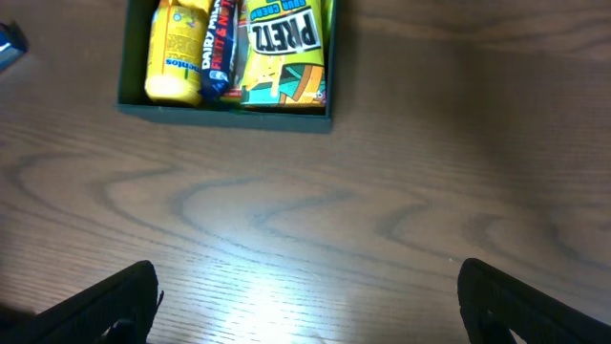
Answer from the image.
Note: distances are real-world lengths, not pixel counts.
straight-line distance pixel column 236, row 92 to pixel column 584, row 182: 14.9 inches
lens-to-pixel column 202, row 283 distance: 13.6 inches
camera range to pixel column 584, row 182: 12.8 inches
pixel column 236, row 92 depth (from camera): 12.5 inches
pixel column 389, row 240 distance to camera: 13.2 inches
